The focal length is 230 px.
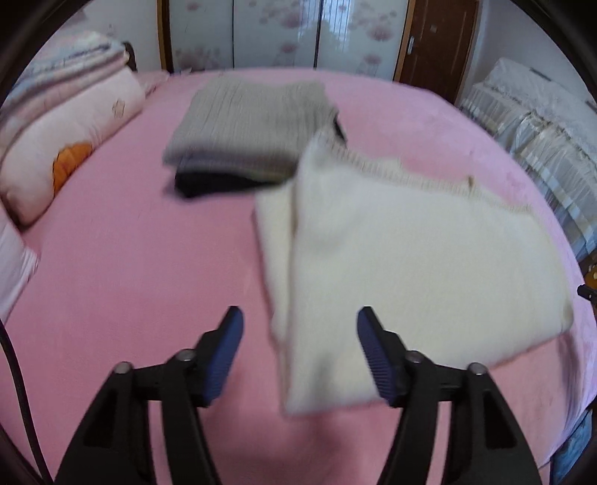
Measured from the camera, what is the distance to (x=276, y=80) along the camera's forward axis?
77.7cm

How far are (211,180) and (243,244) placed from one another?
4.66 inches

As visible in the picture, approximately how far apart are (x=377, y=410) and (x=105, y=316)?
274mm

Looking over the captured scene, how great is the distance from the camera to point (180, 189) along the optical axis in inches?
11.55

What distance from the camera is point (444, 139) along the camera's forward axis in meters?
0.510

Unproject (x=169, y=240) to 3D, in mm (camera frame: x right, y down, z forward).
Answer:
(-149, -15, 241)

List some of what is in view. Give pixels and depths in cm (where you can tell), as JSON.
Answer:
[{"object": "wardrobe doors", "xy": [280, 33]}, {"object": "pink bed", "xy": [123, 269], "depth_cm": 21.1}, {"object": "white fleece garment", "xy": [410, 261], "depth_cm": 22.7}]

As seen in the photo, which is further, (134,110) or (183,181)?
(134,110)

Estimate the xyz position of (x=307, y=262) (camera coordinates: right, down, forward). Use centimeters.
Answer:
(1.0, 0.9, 21.4)

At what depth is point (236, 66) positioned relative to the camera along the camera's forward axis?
1.434 meters

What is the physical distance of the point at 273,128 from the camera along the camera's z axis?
286 millimetres

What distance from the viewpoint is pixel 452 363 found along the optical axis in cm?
16.1

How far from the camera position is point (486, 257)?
9.56 inches

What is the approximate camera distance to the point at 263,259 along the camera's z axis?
0.712 ft

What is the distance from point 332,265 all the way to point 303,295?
0.043 meters

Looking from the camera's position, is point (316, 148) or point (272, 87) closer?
point (316, 148)

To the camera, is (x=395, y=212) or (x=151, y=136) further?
(x=151, y=136)

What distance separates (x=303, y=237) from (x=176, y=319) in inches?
5.84
